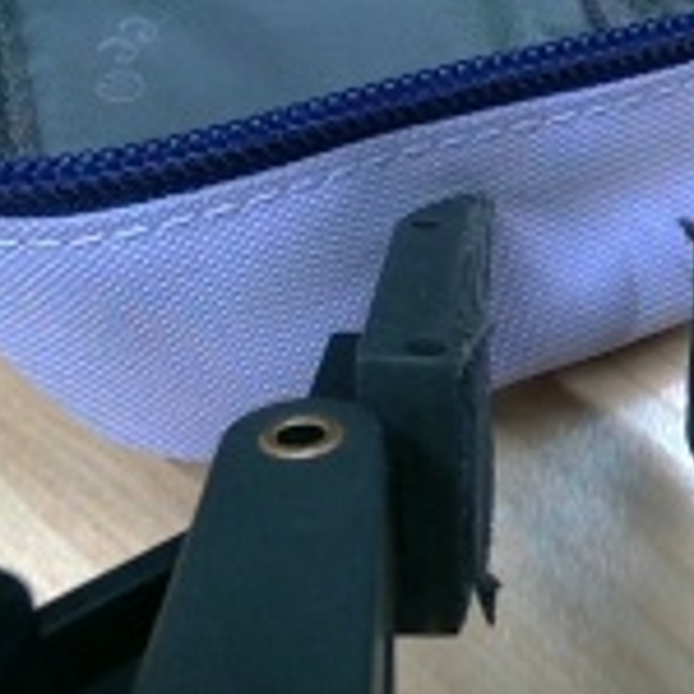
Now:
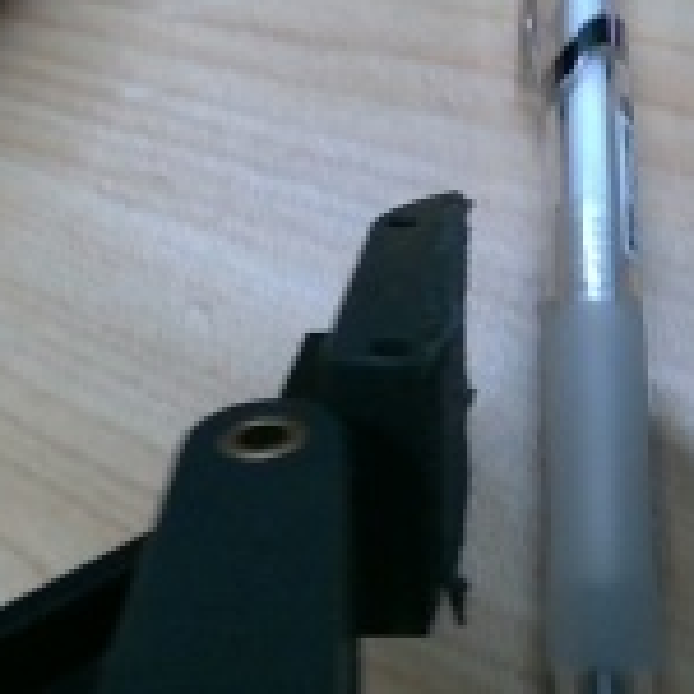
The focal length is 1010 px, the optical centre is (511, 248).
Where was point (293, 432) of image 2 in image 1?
on the gripper
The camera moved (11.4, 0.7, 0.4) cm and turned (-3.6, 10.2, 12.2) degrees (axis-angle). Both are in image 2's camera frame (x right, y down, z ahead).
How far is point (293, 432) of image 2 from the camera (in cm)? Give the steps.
In image 1: it moves with the camera, so can't triangulate
Estimated depth ~ 7.0 cm
